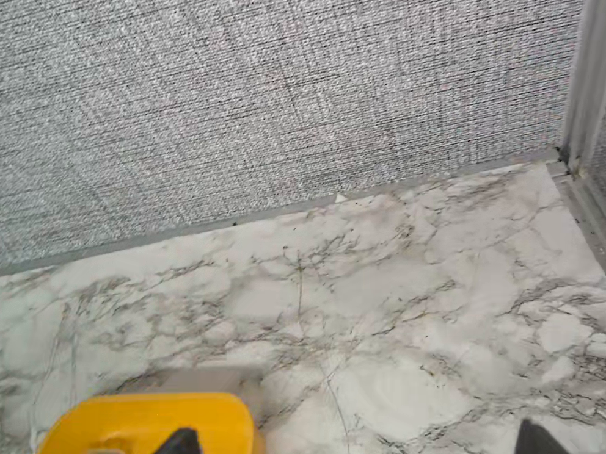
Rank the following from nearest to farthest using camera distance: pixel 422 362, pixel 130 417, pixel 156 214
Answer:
pixel 422 362 → pixel 130 417 → pixel 156 214

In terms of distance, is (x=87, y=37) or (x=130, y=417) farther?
(x=87, y=37)

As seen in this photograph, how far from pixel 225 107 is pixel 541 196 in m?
0.47

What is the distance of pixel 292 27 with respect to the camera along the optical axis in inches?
20.67

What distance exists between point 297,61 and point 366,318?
0.33m

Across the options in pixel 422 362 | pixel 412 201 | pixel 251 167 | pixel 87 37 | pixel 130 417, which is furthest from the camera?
pixel 251 167

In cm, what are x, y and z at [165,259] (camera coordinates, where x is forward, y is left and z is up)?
(70.9, 21.8, -4.7)

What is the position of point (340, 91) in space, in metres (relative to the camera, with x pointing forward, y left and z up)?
(0.582, -0.057, 0.181)

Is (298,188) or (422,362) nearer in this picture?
(422,362)

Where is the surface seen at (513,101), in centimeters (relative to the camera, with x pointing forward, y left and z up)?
(57.5, -31.8, 17.7)

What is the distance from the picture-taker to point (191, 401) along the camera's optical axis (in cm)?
46.4

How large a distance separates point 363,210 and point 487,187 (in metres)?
0.20

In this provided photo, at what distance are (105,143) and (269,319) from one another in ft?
1.13

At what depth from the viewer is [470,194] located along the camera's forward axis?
600mm

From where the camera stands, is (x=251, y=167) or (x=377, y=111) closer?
(x=377, y=111)

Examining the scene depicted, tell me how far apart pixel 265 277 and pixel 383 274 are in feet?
0.58

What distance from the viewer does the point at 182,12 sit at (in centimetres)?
52.1

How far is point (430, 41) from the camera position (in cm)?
52.4

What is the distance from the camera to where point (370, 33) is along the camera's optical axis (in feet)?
1.72

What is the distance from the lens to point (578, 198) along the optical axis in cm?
55.2

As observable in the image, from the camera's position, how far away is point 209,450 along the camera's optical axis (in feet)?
1.59

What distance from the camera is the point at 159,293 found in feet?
2.18

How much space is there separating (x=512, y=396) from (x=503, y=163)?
350 mm
